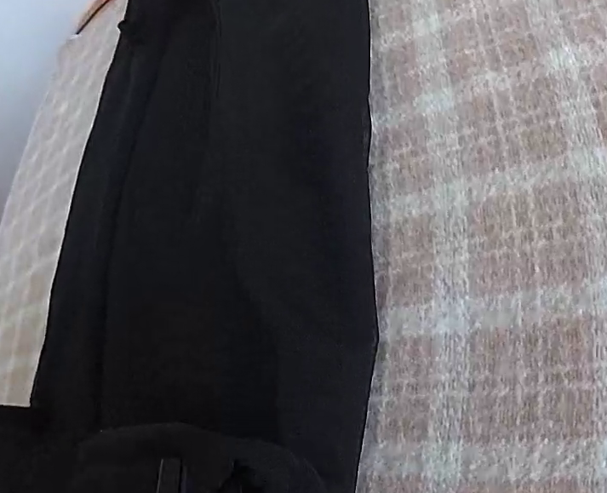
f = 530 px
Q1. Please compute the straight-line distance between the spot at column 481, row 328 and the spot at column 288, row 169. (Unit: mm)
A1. 91

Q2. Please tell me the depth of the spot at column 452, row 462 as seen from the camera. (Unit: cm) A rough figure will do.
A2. 12

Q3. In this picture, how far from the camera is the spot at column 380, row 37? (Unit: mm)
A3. 204

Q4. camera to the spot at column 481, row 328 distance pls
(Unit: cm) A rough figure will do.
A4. 13

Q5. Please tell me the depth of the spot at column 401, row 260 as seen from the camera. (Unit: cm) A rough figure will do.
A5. 16

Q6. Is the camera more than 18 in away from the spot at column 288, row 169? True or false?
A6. False.

